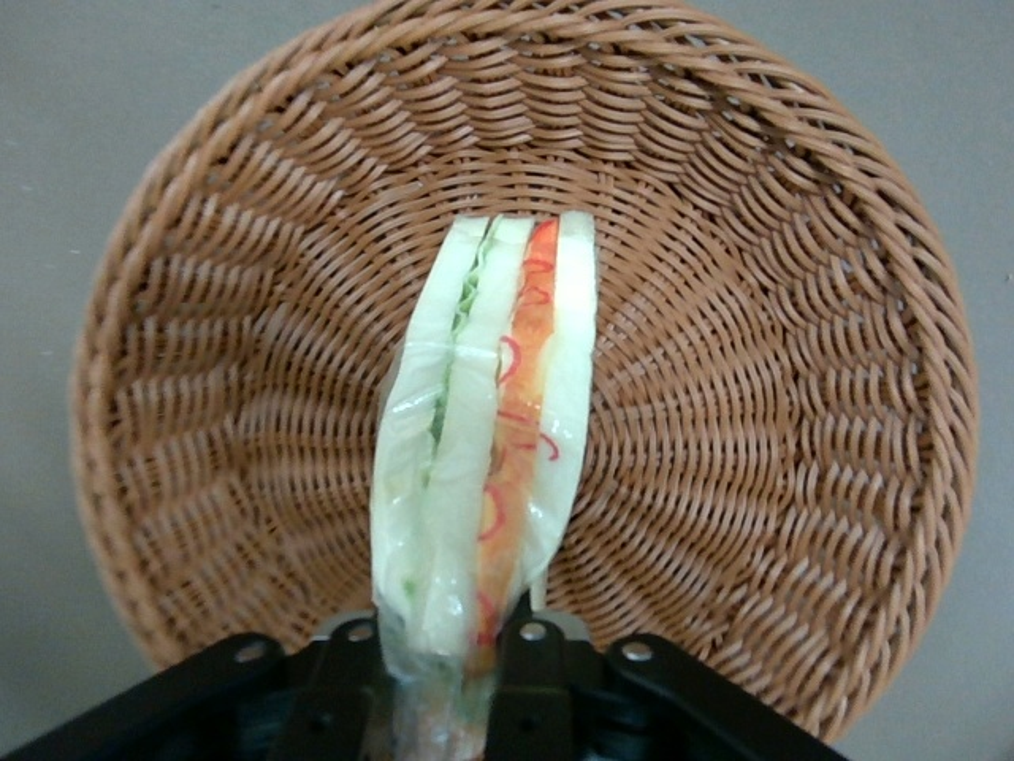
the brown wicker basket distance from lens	24.0 centimeters
